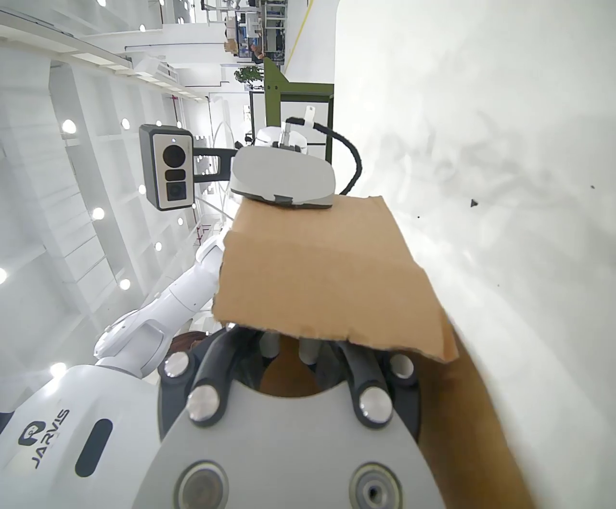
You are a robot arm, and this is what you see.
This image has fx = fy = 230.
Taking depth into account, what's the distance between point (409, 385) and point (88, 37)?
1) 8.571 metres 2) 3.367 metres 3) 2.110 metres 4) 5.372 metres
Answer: 4
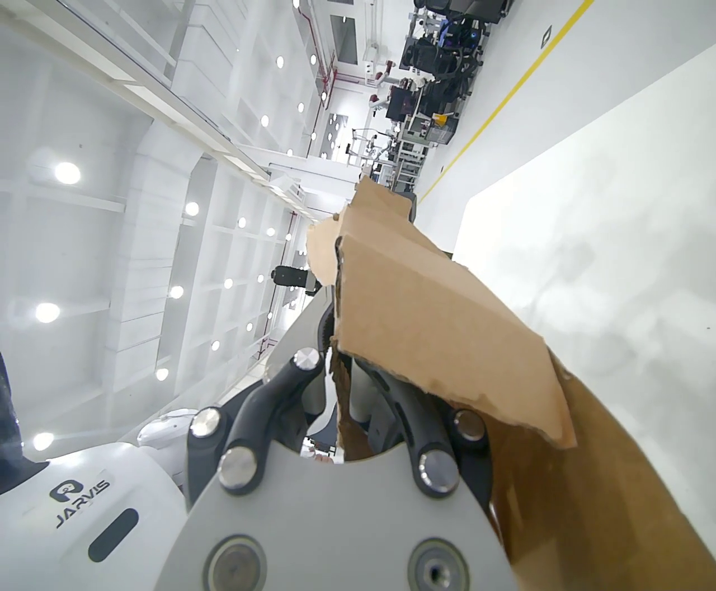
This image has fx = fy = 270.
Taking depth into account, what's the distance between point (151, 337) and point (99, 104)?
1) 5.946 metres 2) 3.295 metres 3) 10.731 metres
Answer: 2
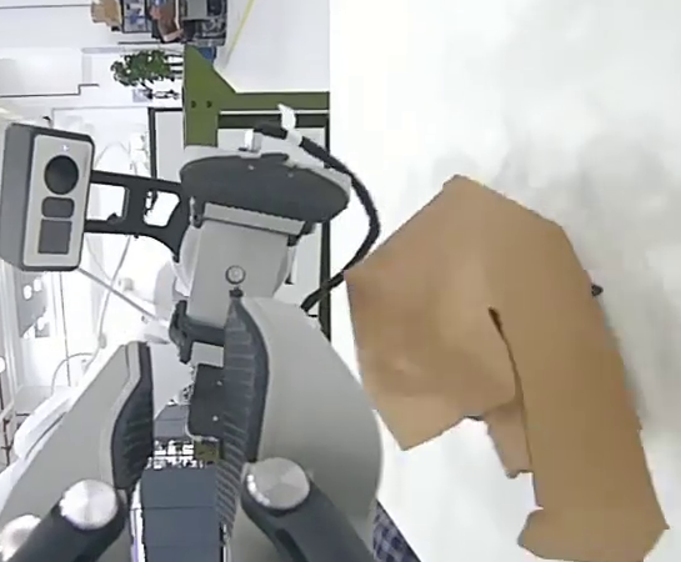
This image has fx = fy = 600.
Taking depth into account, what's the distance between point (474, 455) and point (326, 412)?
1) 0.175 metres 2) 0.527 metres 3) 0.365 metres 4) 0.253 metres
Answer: 3
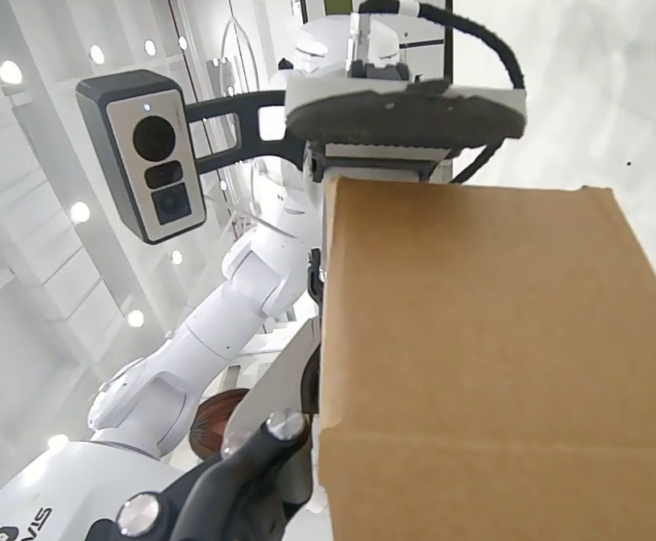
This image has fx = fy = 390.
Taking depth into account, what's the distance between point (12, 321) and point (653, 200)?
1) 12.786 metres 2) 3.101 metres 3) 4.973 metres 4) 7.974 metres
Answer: 3
